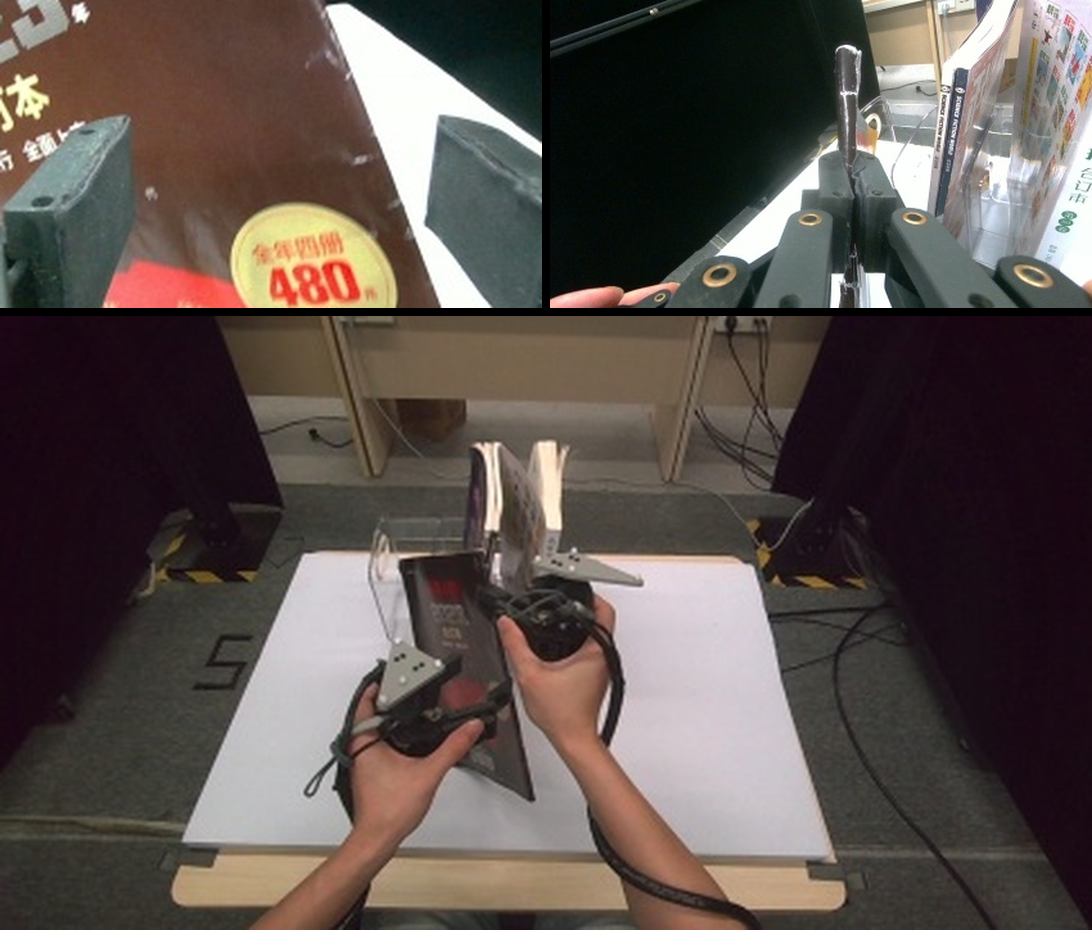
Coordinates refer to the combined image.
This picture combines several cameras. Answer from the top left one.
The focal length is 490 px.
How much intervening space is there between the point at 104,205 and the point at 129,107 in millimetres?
55

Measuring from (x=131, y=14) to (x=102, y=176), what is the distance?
57mm

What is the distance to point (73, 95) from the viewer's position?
13.3cm

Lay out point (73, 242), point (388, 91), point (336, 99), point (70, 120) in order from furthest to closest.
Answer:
point (388, 91), point (70, 120), point (336, 99), point (73, 242)

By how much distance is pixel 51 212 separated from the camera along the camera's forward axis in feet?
0.209

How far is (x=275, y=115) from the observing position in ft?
0.395

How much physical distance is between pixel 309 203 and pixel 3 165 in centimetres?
9.7

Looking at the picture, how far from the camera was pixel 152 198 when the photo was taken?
13.9 centimetres

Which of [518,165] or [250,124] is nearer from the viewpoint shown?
[518,165]

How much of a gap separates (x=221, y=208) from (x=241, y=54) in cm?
4.3

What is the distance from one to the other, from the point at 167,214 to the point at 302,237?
0.127 feet

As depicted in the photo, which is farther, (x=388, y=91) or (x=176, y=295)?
(x=388, y=91)

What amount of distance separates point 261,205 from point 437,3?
1.189m

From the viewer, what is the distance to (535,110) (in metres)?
1.049

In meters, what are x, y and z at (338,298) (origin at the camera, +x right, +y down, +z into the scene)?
(0.018, 0.038, 0.134)

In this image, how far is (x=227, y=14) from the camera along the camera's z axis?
11.4cm

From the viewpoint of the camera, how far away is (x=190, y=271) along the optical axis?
144 millimetres

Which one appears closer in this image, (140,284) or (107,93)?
(107,93)

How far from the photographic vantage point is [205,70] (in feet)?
0.396

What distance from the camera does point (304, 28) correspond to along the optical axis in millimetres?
111

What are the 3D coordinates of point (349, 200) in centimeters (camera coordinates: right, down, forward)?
(1.9, 1.1, 12.4)

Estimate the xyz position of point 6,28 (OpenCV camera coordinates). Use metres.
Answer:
(-0.075, -0.036, 0.131)

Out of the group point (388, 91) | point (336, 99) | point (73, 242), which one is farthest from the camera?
point (388, 91)
